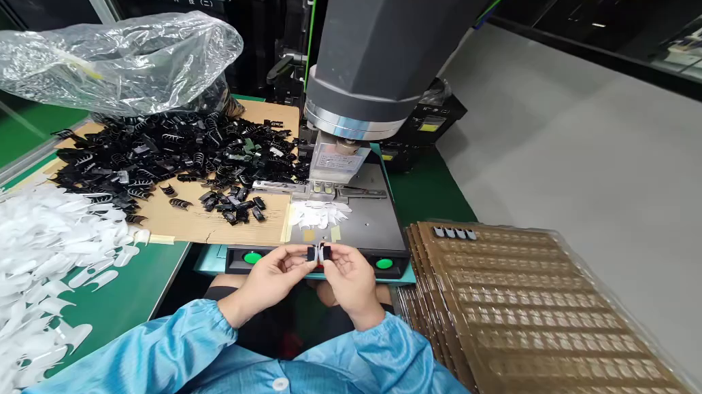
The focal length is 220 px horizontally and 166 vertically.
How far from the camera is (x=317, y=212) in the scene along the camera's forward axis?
0.501 m

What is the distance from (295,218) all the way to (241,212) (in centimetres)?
11.8

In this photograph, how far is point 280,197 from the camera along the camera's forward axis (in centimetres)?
50.3

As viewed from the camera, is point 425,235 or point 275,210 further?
point 425,235

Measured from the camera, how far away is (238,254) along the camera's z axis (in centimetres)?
42.0

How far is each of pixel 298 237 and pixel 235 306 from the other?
20.1cm

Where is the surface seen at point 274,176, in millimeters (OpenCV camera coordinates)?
(-188, -68, 510)

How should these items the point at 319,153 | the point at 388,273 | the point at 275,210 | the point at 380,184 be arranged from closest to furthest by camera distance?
the point at 319,153 < the point at 275,210 < the point at 388,273 < the point at 380,184

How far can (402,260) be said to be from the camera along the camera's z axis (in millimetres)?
548

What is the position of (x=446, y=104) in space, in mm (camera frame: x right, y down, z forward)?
(621, -830, 1634)

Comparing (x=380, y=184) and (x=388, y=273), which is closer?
(x=388, y=273)

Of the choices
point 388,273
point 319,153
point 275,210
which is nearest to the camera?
point 319,153

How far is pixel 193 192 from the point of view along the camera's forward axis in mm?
433

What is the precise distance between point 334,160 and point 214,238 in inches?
12.11

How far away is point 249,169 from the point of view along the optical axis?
48.6 cm

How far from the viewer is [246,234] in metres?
0.410

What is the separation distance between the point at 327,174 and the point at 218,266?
358 mm

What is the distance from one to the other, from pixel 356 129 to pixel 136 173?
477 mm

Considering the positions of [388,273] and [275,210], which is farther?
[388,273]

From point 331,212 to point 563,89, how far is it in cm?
227.5

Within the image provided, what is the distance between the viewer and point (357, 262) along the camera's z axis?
355 millimetres

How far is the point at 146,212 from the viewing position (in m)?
0.380

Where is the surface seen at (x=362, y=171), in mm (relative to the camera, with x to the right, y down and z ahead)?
(31, -104, 688)
